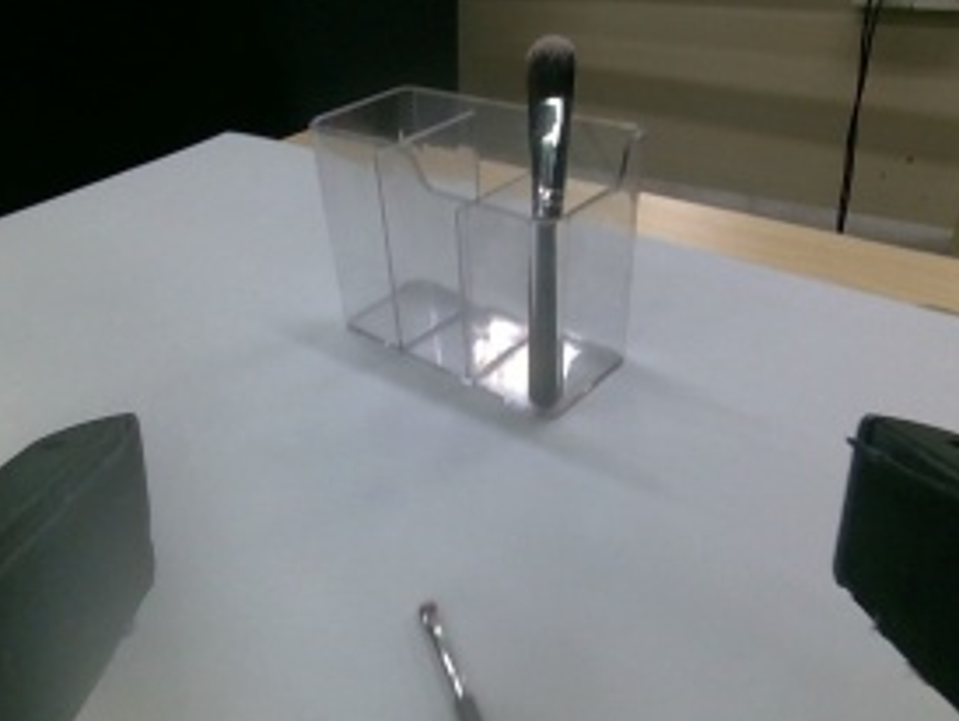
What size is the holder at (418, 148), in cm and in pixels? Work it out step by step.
Real size ~ 13.1 cm
Opposite edges: (331, 237), (631, 262)
Size in the image = sqrt((631 - 331)**2 + (262 - 237)**2) = 301 px
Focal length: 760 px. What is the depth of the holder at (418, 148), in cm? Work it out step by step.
Depth = focal length * real size / size in the image = 760 * 13.1 / 301 = 33.1 cm
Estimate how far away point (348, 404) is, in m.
0.32
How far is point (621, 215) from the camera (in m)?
0.28
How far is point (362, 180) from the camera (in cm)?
30.7
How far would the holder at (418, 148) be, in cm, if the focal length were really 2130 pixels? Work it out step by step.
Depth = focal length * real size / size in the image = 2130 * 13.1 / 301 = 92.7 cm
